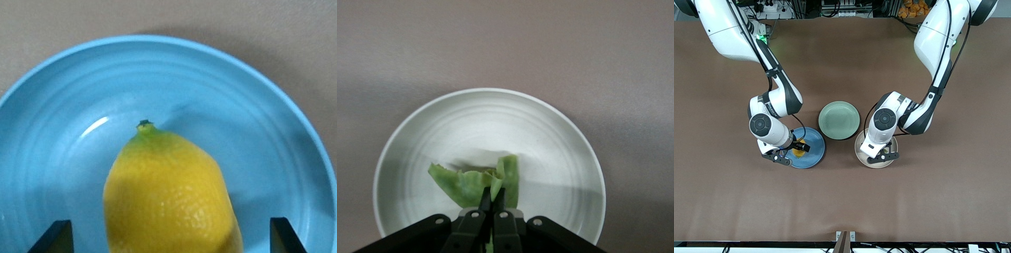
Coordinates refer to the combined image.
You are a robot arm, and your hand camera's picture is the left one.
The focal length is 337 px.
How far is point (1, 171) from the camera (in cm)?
18.4
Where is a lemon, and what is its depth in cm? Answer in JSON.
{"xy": [171, 216], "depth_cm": 13.2}
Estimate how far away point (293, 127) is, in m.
0.165
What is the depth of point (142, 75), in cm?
17.3
